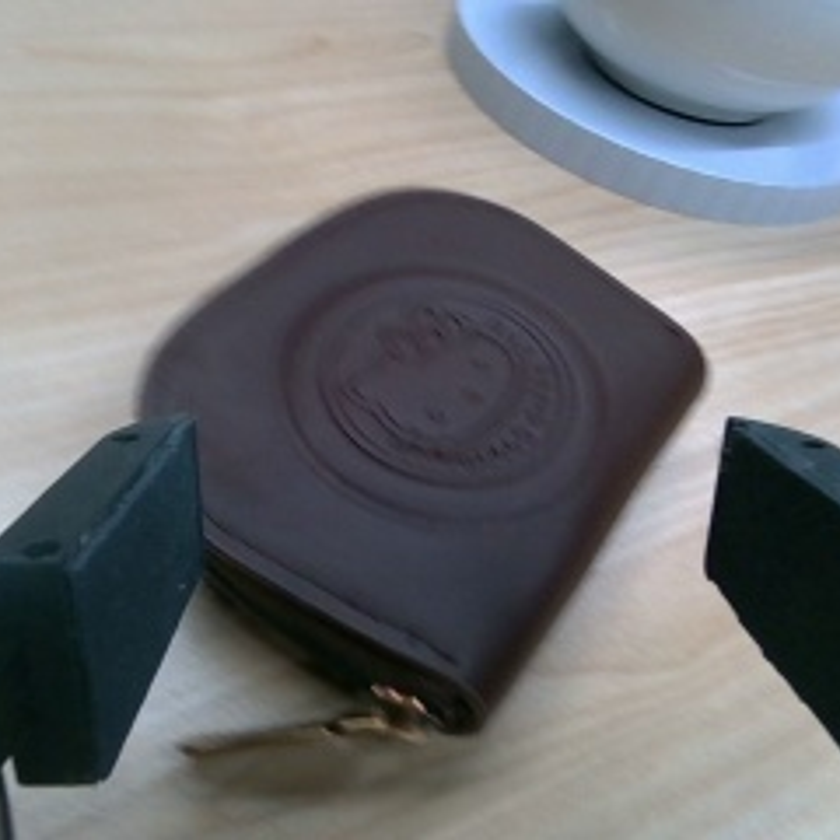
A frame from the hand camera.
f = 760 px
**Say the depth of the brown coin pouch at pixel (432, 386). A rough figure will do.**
14 centimeters.

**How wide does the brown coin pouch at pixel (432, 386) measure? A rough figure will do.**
8 centimeters.

